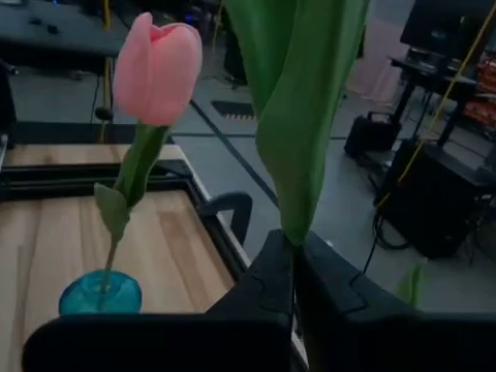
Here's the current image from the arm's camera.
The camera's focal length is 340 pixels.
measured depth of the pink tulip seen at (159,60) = 5 inches.
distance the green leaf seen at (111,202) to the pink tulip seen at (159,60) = 4 inches.
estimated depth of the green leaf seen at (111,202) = 8 inches.
